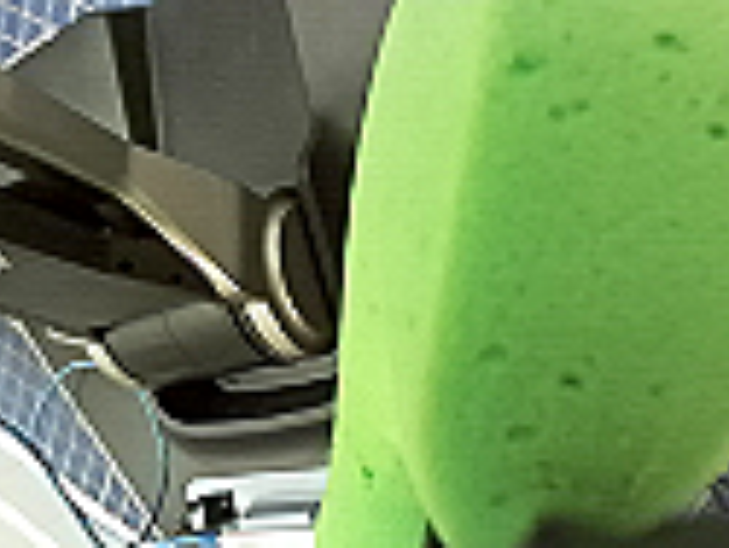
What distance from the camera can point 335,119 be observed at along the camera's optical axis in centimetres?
40.0

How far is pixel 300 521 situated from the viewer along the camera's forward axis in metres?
0.399

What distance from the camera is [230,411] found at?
17.75 inches

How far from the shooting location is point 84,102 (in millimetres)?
524

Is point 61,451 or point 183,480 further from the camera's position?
point 61,451

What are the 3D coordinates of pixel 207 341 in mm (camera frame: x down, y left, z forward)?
(46, 108, 358)

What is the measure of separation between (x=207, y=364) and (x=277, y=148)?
203 mm

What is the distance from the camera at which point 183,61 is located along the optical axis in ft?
1.721

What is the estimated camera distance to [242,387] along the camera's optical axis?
0.493 metres

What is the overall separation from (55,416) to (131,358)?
0.819m

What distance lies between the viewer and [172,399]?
0.470 meters

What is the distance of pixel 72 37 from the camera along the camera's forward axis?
1.733ft

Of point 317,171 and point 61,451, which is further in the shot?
point 61,451

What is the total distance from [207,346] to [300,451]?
0.443 feet

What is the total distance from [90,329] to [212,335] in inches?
4.08

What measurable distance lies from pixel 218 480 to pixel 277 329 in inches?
8.33

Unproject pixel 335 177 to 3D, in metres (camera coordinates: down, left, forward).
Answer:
(-0.075, 0.022, 0.398)

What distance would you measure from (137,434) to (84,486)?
26.84 inches

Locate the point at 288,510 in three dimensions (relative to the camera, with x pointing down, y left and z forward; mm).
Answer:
(195, 62, 422)

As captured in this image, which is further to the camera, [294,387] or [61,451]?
[61,451]

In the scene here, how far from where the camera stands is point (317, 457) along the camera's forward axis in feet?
1.400
